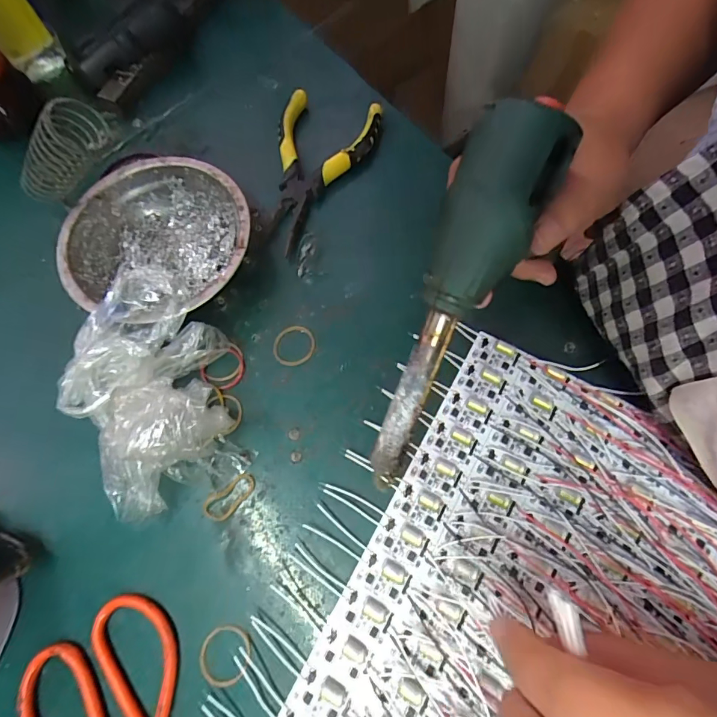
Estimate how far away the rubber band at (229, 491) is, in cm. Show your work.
Edges: (206, 516), (254, 477)
Actual size ~ 3.9 cm
Size in pixels = sqrt((254 - 206)**2 + (516 - 477)**2) = 62 px
Focal length ~ 410 px
Depth = focal length * actual size / size in pixels = 410 * 3.9 / 62 = 25.8 cm
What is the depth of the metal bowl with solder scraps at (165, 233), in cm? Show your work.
Edges: (58, 234), (249, 233)
Actual size ~ 13.7 cm
Size in pixels = sqrt((249 - 58)**2 + (234 - 233)**2) = 191 px
Depth = focal length * actual size / size in pixels = 410 * 13.7 / 191 = 29.4 cm
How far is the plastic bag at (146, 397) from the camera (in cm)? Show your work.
Edges: (143, 268), (143, 521)
Actual size ~ 15.3 cm
Size in pixels = 521 - 268 = 253 px
Depth = focal length * actual size / size in pixels = 410 * 15.3 / 253 = 24.8 cm
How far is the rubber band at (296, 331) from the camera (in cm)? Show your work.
Edges: (272, 346), (316, 346)
Actual size ~ 3.1 cm
Size in pixels = 316 - 272 = 44 px
Depth = focal length * actual size / size in pixels = 410 * 3.1 / 44 = 28.9 cm
